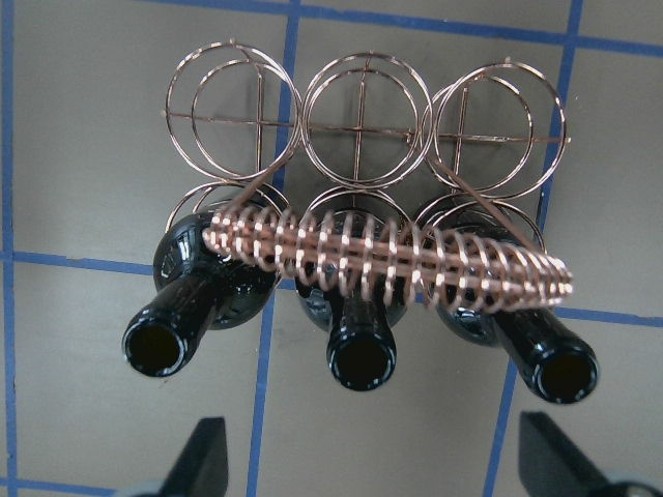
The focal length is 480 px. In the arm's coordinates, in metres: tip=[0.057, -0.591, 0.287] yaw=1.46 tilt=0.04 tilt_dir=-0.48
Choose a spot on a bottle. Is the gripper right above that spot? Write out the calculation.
Bottle: at (208, 290)
Spot straight below the gripper: (365, 385)
Error right in the image ≈ -0.070 m
Error up in the image ≈ 0.032 m
Image right, in the arm's axes = (cos(yaw), sin(yaw)) = (cos(1.46), sin(1.46)) = (0.111, 0.994)
Image up, in the arm's axes = (-sin(yaw), cos(yaw)) = (-0.994, 0.111)
Move = error right · image right + error up · image up = -0.070 · (0.111, 0.994) + 0.032 · (-0.994, 0.111) = (-0.040, -0.066) m
New position = tip + move = (0.057, -0.591) + (-0.040, -0.066) = (0.017, -0.657) m
Length of the move = √((-0.040)² + (-0.066)²) = 0.077 m
Lined up (within 0.02 m)? 0.077 ≥ 0.02, so no
